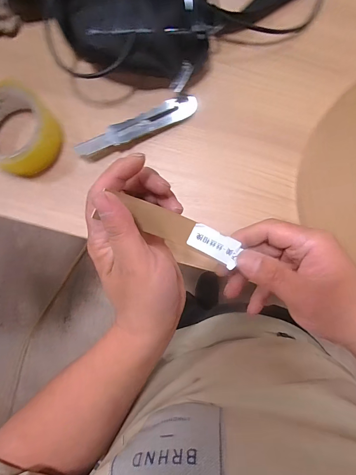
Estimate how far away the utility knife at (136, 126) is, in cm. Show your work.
Edge pixels: (78, 154), (197, 100)
Actual span parallel to the image plane ≈ 16.8 cm
Span in the image = sqrt((197 - 78)^2 + (154 - 100)^2) = 131 px
Focal length ≈ 290 px
Distance = focal length * actual span / span in the image = 290 * 16.8 / 131 = 37.2 cm
